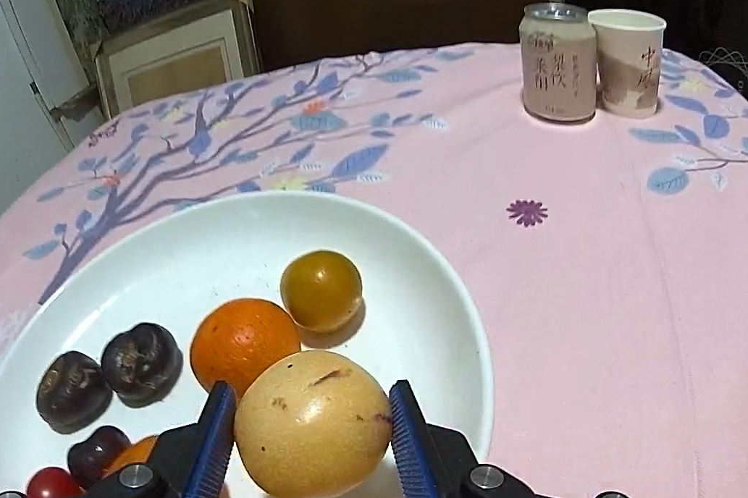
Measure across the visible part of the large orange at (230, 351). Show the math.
Actual size ≈ 4.5 cm
Edges: (197, 379), (283, 308)
Size in pixels = √((283 − 197)² + (379 − 308)²) = 112 px
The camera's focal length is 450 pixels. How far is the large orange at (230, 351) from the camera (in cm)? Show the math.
Distance = focal length × actual size ÷ size in pixels = 450 × 4.5 ÷ 112 = 18.1 cm
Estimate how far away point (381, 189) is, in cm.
29.7
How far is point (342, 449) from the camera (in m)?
0.10
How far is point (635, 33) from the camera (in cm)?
23.3
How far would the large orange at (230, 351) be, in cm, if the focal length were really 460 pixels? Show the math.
Distance = focal length × actual size ÷ size in pixels = 460 × 4.5 ÷ 112 = 18.5 cm
